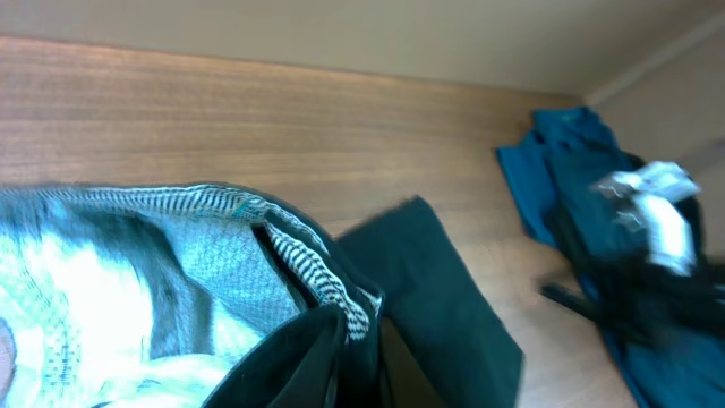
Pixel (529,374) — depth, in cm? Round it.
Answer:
Maybe 44 centimeters.
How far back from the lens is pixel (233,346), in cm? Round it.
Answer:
I'd say 31 centimeters.
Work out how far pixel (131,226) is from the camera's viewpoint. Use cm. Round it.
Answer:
About 31 centimeters from the camera.
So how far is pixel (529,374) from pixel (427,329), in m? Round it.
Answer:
Roughly 0.15 meters.
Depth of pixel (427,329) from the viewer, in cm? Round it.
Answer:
Depth: 40 centimeters.
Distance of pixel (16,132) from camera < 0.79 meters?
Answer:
yes
